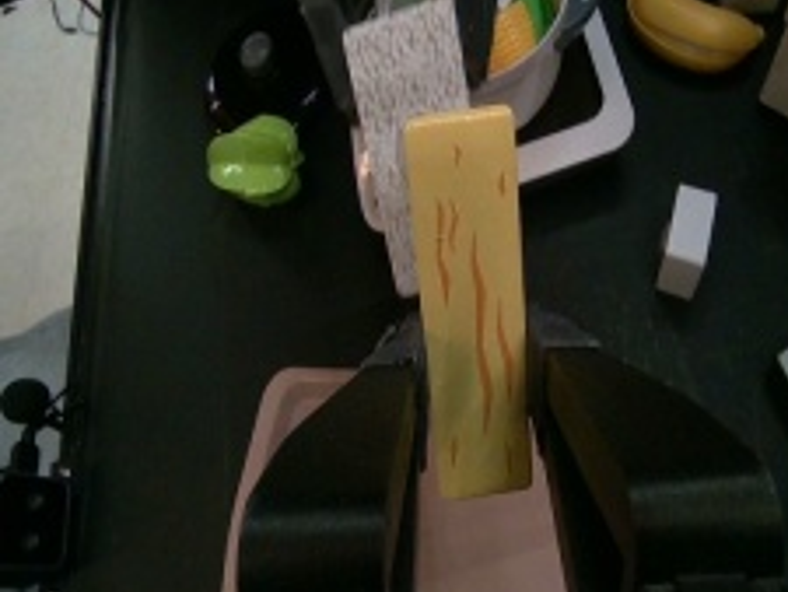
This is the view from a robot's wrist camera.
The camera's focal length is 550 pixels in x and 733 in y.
Input: What's the real length of the banana located at (x=688, y=33), longest dimension?
Output: 3.3 inches.
Input: What's the z-distance of the banana located at (x=688, y=33) from the camera?
Output: 14.9 inches.
